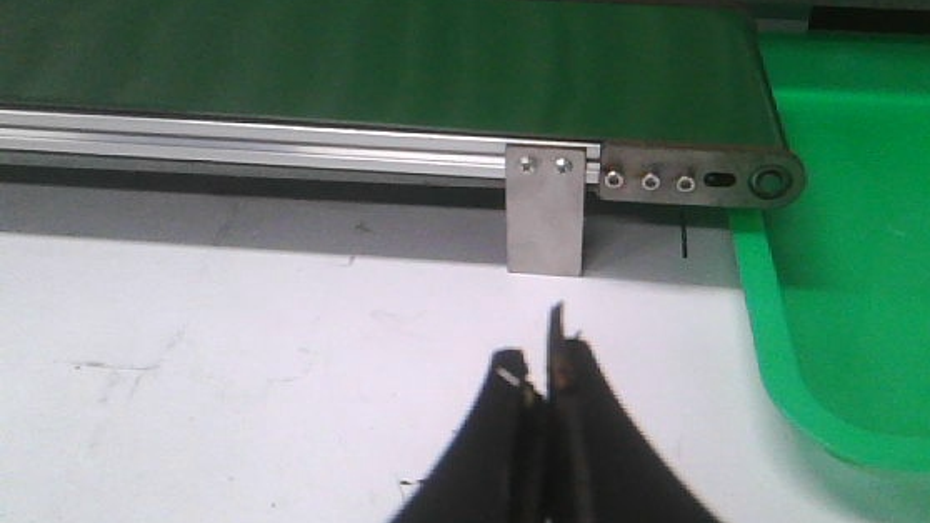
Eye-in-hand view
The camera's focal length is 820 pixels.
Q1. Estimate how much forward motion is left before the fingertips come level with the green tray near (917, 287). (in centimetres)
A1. 22.8

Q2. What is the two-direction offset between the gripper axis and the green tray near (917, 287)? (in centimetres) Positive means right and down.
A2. 16.6, 9.9

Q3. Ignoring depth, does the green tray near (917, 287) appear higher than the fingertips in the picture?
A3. yes

